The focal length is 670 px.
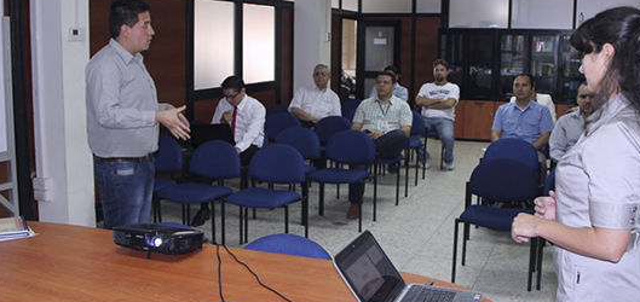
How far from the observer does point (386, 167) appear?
29.6 feet

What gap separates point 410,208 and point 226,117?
213cm

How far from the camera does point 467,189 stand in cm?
509

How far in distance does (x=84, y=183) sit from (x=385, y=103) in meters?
3.58

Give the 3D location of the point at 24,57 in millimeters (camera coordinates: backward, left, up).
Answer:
(-5387, 2370, 753)

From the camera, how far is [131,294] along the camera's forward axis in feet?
7.44

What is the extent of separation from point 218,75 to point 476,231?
153 inches

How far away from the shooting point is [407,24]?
12.5 metres

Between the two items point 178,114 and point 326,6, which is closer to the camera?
point 178,114

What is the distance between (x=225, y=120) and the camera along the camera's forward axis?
6991mm

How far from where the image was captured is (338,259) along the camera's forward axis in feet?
6.56

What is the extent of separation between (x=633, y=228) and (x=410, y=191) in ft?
19.3

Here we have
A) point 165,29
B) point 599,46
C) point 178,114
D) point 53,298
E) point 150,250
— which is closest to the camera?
point 599,46

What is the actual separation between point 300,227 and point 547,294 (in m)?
2.32

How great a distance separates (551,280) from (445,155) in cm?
439

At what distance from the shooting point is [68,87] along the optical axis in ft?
16.4

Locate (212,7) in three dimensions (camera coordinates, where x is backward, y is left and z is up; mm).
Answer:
(-8014, 1290, 1718)

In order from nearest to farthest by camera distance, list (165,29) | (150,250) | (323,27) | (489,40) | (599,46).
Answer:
(599,46), (150,250), (165,29), (323,27), (489,40)

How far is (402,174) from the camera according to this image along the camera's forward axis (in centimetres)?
864

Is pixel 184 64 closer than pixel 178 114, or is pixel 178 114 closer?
pixel 178 114

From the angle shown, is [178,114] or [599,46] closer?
[599,46]

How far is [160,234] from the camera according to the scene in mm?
2616

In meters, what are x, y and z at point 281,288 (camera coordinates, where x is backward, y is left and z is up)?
(-2.32, 0.13, -0.48)
